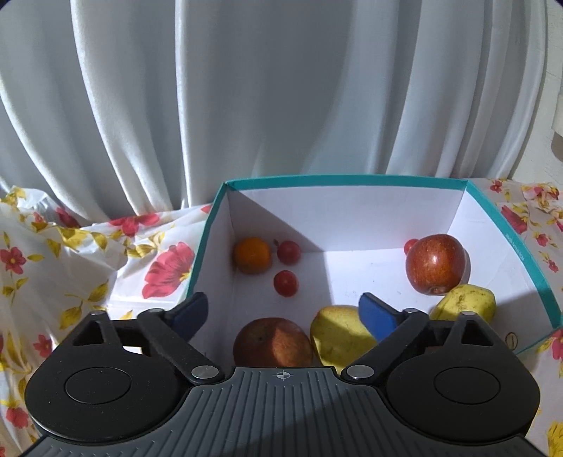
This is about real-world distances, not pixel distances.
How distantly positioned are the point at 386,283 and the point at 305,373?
252 millimetres

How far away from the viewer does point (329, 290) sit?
0.284m

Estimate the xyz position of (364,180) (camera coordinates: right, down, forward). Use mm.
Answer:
(86, -54, 260)

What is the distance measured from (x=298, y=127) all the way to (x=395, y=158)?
0.190 metres

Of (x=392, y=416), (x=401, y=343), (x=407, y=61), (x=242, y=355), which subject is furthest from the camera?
(x=407, y=61)

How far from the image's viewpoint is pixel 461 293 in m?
0.204

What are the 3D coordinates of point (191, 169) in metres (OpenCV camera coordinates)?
(-0.126, -0.088, 0.347)

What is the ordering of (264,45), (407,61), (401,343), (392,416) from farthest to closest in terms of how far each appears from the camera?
(407,61) → (264,45) → (401,343) → (392,416)

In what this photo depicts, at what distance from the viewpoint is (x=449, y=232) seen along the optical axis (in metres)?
0.300

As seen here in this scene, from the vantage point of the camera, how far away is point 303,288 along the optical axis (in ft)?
0.946

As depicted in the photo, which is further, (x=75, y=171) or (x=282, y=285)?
(x=75, y=171)

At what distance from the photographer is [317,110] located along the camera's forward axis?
353mm

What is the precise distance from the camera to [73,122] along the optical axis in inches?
11.20

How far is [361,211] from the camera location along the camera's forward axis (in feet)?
0.932

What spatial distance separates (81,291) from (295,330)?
0.919 ft

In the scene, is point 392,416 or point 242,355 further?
point 242,355

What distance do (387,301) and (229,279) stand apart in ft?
0.570

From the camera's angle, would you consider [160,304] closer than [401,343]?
No

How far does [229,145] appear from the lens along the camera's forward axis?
13.69 inches

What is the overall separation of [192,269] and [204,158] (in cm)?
22.0

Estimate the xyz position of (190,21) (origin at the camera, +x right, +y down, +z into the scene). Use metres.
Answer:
(-0.099, -0.229, 0.205)

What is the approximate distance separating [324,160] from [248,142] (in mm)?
130

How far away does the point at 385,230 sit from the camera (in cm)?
30.2
